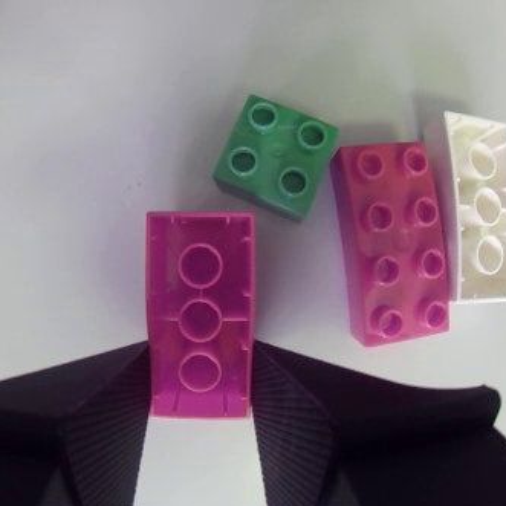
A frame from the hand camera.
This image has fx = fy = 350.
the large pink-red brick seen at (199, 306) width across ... 33 mm.
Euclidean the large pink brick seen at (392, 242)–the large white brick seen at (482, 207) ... 39 mm.
